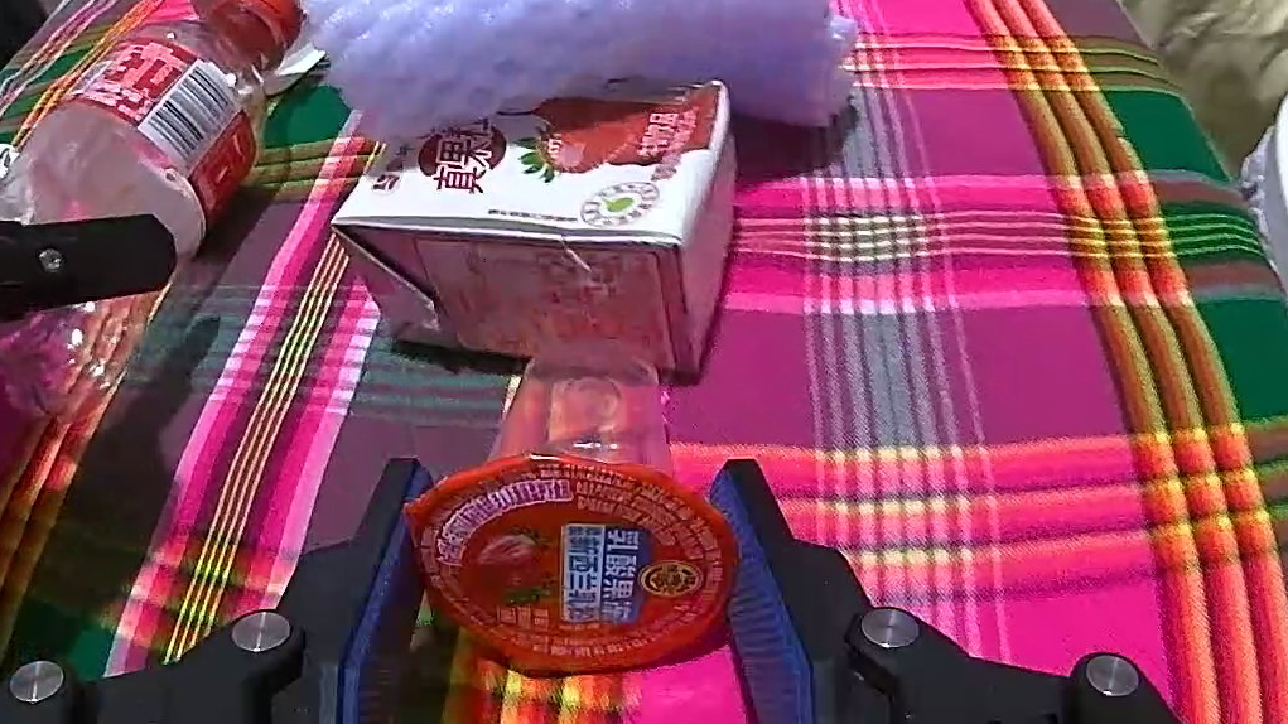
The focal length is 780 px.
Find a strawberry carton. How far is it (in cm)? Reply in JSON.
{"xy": [570, 221], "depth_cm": 13.6}
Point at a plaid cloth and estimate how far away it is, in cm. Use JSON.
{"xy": [1006, 357], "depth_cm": 13.8}
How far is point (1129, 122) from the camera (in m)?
0.171
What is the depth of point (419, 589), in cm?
10.4
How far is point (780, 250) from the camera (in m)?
0.168
